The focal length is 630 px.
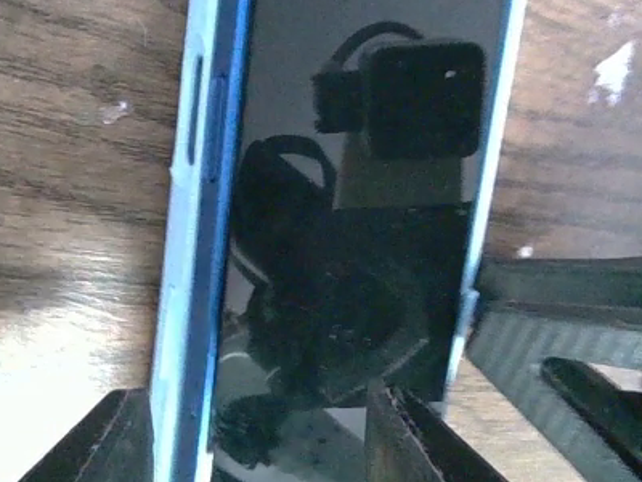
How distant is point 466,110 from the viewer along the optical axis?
14.0 cm

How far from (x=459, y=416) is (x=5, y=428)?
0.408 feet

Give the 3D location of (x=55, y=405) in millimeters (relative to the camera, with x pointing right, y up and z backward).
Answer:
(-50, -31, -116)

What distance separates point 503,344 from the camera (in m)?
0.146

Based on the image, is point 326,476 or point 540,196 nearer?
point 326,476

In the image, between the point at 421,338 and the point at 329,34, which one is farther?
the point at 421,338

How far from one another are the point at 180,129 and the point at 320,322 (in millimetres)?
49

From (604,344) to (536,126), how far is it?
0.064 m

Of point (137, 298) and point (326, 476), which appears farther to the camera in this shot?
point (326, 476)

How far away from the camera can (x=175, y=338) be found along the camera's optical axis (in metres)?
0.119

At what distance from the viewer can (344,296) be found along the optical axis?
0.442 feet

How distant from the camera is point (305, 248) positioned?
0.414 feet

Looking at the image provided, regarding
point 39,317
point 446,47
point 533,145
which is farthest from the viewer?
point 533,145

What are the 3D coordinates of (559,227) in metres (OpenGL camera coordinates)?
(0.069, 0.004, -0.192)

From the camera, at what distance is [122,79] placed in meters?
0.106

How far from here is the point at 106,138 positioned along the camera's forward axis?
0.108 m

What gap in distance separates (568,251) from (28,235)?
0.510 ft

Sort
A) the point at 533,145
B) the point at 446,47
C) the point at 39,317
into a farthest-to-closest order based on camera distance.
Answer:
the point at 533,145 → the point at 446,47 → the point at 39,317

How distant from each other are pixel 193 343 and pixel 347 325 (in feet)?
0.114

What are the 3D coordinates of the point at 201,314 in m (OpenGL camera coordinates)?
(-0.023, -0.014, -0.118)

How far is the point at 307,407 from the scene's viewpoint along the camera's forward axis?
5.41 inches

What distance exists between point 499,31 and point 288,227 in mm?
65

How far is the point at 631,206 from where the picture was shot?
8.31 inches
